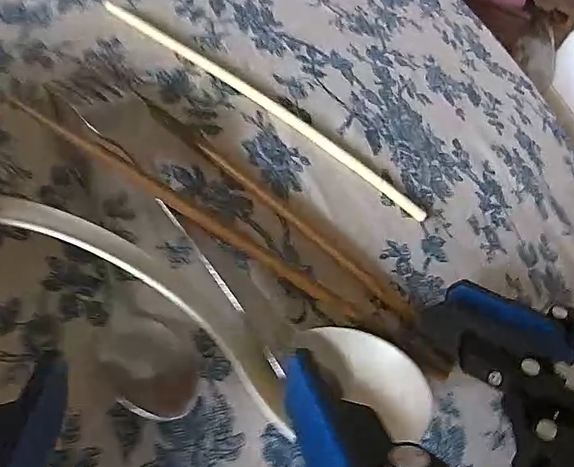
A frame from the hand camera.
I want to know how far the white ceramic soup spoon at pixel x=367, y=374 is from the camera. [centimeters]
The distance from the camera to the white ceramic soup spoon at pixel x=367, y=374 is 17.8 centimeters.
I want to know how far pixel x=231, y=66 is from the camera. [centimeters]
The distance from the camera to pixel x=231, y=66 is 25.0 centimeters.
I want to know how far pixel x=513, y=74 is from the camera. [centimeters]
The distance from the camera to pixel x=513, y=74 is 41.6 centimeters.
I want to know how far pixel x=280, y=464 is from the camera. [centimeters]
The distance from the camera to pixel x=280, y=464 is 15.7 centimeters.
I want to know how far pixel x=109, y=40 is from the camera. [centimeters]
The distance from the camera to pixel x=109, y=40 is 22.5 centimeters.
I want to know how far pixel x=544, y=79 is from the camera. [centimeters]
The distance from the camera to pixel x=544, y=79 is 158.7 centimeters.
